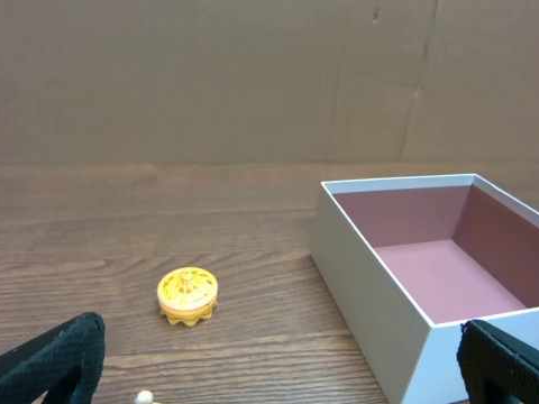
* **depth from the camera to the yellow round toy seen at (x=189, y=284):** 31.8 centimeters
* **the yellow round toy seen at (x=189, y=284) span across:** 4.9 centimeters
